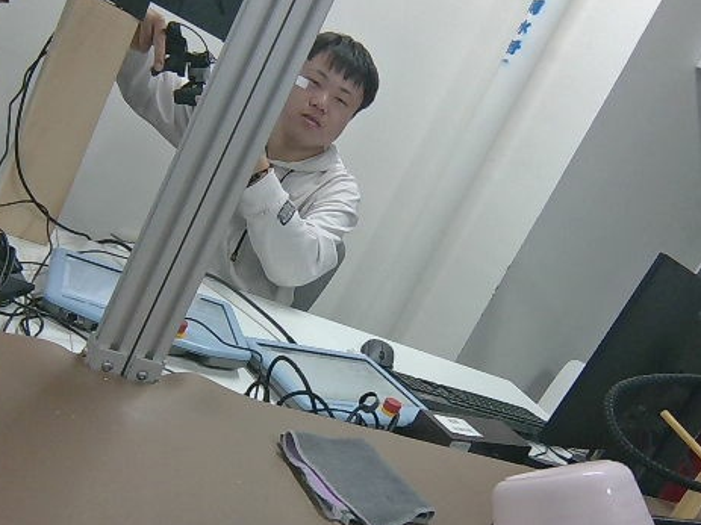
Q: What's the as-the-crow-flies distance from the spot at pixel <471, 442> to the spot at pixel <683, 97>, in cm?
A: 200.1 centimeters
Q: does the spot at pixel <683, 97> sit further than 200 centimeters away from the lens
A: Yes
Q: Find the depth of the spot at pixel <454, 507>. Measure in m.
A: That's 0.729 meters.
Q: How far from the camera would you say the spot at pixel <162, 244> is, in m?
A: Estimated at 0.617 meters.
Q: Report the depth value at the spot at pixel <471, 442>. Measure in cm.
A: Maybe 107.3 centimeters.
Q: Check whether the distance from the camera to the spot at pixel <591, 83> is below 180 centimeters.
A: No
